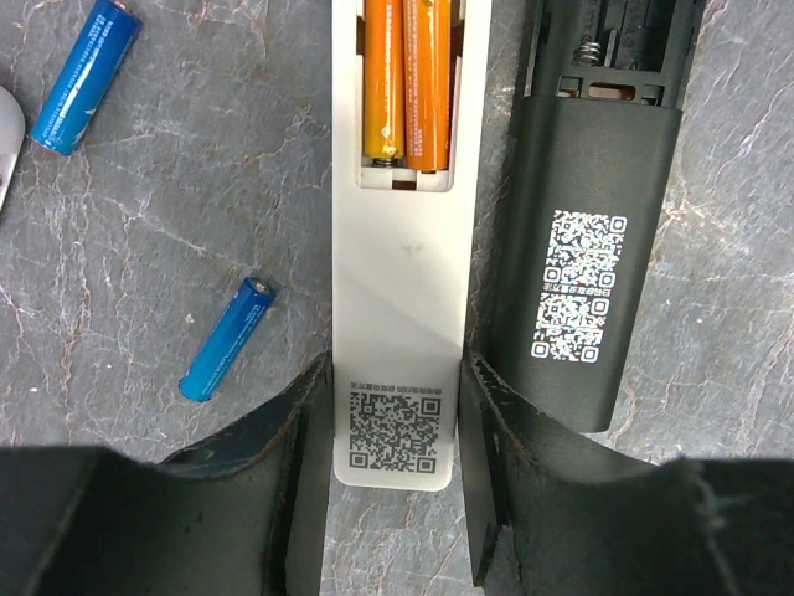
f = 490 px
Distance from the claw tips to the blue battery seen at x=112, y=27 is estimated at 0.12 m.
Looking through the camera, the orange cylindrical battery seen at x=428, y=129 is about 0.11 m away.
